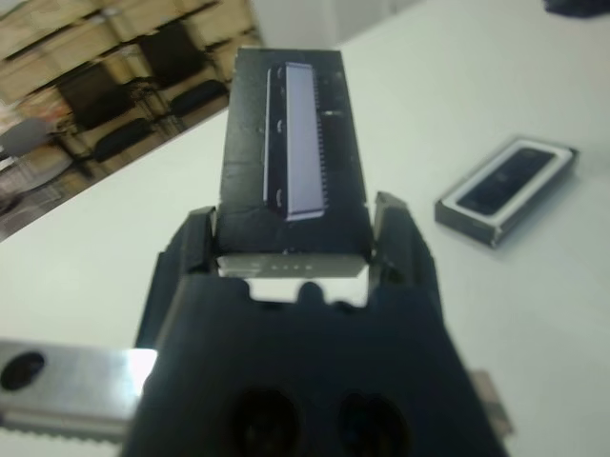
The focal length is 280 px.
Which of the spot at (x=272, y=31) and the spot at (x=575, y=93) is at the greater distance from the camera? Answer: spot at (x=272, y=31)
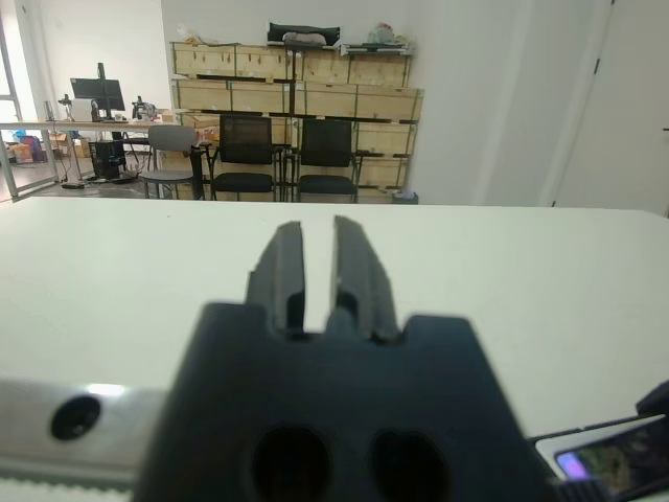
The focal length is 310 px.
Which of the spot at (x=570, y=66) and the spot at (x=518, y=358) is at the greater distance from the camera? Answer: spot at (x=570, y=66)
